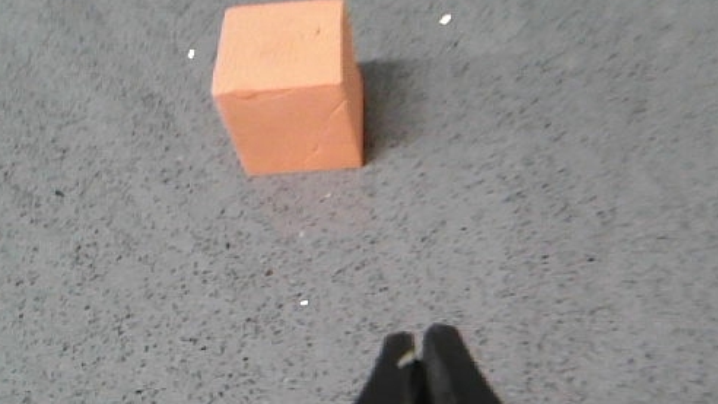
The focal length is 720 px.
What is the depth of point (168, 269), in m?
0.341
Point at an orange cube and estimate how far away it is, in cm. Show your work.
Location: (285, 78)
Opposite edges: (281, 3), (293, 169)
Span in pixels = sqrt((293 - 281)^2 + (169 - 3)^2) = 166 px
True span ≈ 8.2 cm
Depth = focal length * true span / span in pixels = 720 * 8.2 / 166 = 35.6 cm
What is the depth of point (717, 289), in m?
0.315
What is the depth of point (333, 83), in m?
0.321
